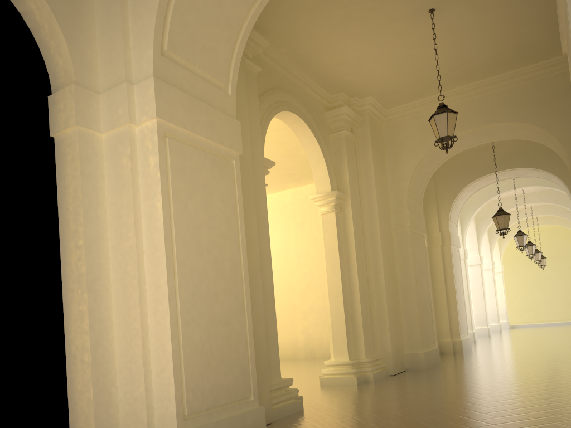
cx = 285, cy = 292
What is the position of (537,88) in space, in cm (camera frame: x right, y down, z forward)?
(557, -449, 1077)

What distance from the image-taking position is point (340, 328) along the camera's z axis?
10.8 m

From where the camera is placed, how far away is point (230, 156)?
19.6 ft

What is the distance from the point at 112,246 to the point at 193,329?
1224 mm

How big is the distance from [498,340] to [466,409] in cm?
1515

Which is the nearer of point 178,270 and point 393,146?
point 178,270

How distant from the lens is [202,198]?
214 inches

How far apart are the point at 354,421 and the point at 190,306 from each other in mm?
2949

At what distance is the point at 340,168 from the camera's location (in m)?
11.3

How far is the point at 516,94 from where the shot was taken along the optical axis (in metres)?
11.0

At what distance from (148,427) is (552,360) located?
1034cm

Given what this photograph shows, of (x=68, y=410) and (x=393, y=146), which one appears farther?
(x=393, y=146)

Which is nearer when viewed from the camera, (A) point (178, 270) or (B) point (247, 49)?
(A) point (178, 270)

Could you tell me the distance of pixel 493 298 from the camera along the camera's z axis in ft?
89.6

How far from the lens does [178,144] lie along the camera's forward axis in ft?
17.0

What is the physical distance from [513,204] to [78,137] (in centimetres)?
2271

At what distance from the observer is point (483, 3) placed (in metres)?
8.37

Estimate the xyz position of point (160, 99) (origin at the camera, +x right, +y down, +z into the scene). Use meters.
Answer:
(-1.27, -1.97, 4.99)

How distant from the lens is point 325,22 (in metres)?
8.54

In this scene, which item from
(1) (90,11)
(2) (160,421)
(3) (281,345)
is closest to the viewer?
(2) (160,421)

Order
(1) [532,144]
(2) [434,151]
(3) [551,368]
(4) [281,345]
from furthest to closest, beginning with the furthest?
(4) [281,345], (1) [532,144], (2) [434,151], (3) [551,368]

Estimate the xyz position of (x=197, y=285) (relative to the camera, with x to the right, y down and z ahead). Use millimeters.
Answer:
(-940, -67, 5225)

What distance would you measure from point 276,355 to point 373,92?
23.1 ft
